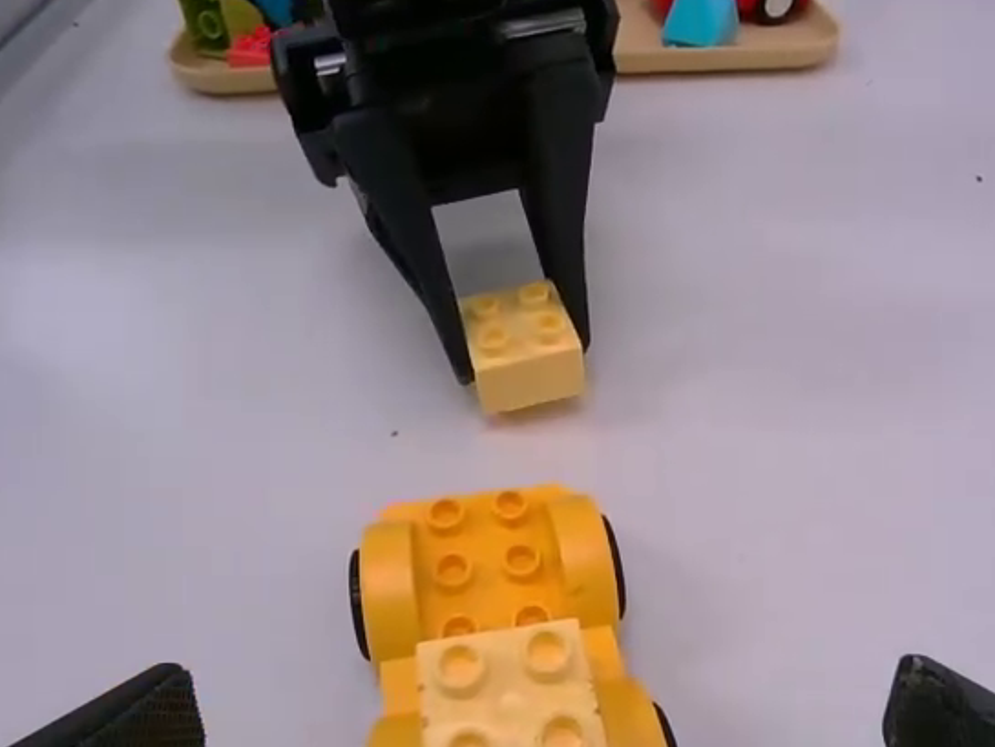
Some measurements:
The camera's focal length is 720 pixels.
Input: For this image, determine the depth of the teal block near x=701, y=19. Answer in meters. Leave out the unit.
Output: 0.386
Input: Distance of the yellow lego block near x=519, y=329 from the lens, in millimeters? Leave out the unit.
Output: 214
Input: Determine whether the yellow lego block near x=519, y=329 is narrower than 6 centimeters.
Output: Yes.
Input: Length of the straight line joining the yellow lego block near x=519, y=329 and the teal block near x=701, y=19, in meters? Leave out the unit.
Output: 0.277
